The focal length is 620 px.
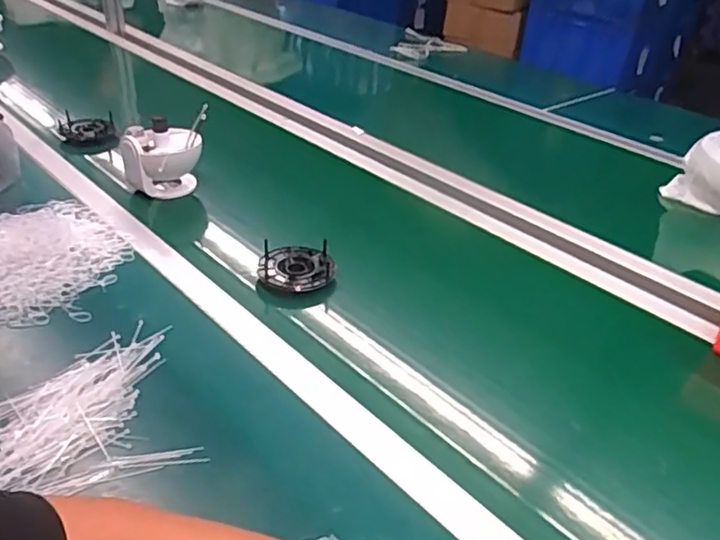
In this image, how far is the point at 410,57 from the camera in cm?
179.2

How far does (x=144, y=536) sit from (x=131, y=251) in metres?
0.57

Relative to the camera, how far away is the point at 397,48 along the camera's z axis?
1.77 metres

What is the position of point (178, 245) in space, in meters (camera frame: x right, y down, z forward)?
(-0.272, -0.035, 0.930)

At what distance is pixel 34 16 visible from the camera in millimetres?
1986

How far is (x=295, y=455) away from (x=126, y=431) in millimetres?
163

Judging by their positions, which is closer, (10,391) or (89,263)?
(10,391)

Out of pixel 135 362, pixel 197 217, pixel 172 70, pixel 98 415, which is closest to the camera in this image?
pixel 98 415

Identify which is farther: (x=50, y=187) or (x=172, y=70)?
(x=172, y=70)

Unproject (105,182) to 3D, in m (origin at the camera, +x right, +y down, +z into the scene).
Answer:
(-0.407, -0.138, 0.995)

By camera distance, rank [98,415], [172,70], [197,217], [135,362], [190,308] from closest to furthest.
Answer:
1. [98,415]
2. [135,362]
3. [190,308]
4. [197,217]
5. [172,70]

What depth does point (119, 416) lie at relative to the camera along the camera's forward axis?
0.59 metres

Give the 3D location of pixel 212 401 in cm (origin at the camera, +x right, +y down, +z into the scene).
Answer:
(-14.7, 13.1, 60.9)

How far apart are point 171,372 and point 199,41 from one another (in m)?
1.94

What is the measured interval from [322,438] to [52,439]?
243mm

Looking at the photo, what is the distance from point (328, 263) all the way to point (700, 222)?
2.266 ft

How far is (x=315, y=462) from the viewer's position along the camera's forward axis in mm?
543

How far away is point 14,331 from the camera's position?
0.68 m

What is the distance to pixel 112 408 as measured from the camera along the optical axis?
0.59 metres

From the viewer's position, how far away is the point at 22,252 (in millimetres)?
775

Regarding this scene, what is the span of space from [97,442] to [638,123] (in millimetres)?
1389

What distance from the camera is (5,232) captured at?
2.595 ft

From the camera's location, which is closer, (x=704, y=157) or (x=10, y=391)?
(x=10, y=391)
